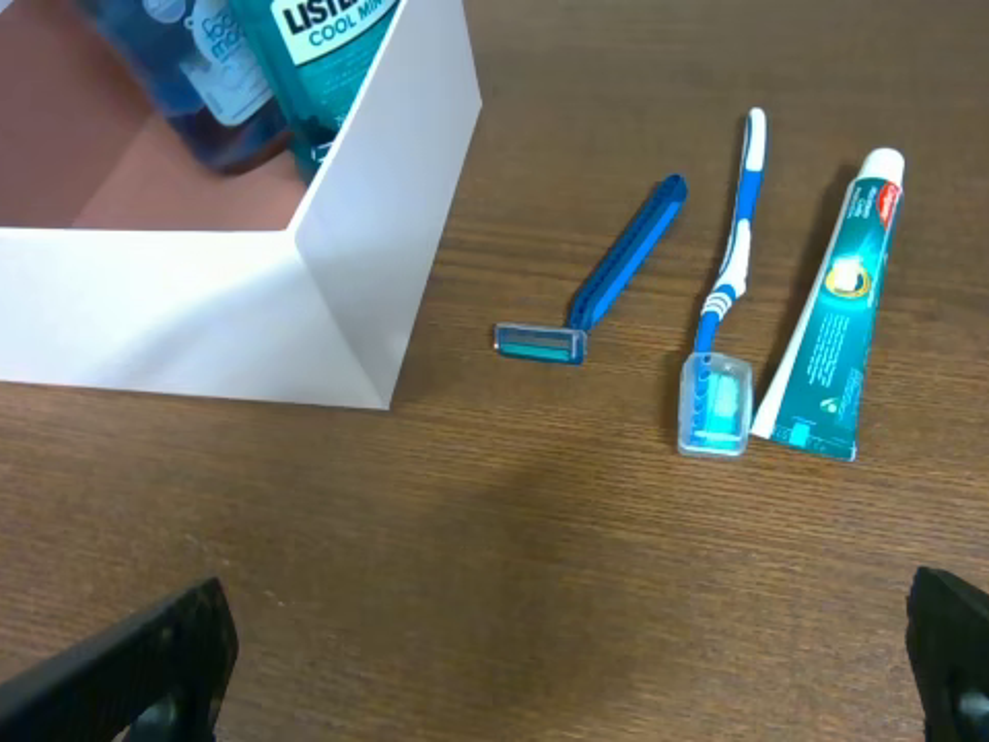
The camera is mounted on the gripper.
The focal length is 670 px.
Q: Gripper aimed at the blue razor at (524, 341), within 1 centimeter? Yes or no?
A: No.
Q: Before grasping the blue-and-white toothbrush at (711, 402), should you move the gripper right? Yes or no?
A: Yes.
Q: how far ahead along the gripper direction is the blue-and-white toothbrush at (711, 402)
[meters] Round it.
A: 0.13 meters.
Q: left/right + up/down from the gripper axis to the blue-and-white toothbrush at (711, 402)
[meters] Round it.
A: 0.05 meters right, then 0.04 meters down.
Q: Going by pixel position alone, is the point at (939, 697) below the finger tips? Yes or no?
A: Yes.
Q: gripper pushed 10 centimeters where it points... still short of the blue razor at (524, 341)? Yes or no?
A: Yes.
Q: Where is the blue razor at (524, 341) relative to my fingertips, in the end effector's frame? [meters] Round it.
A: 0.01 meters left, then 0.03 meters down, then 0.17 meters forward.
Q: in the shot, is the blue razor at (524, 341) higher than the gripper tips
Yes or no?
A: Yes.
